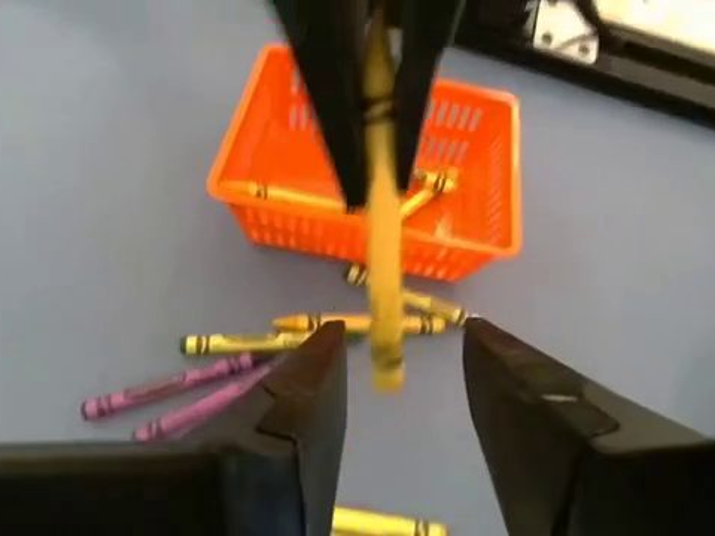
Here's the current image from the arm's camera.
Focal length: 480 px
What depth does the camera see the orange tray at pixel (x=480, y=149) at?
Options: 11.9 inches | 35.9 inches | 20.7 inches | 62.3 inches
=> 11.9 inches
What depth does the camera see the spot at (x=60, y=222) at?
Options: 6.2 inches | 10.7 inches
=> 10.7 inches
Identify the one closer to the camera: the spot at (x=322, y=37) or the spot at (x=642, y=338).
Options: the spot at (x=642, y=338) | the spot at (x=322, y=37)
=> the spot at (x=322, y=37)
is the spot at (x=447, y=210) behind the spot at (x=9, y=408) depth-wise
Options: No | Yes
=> Yes
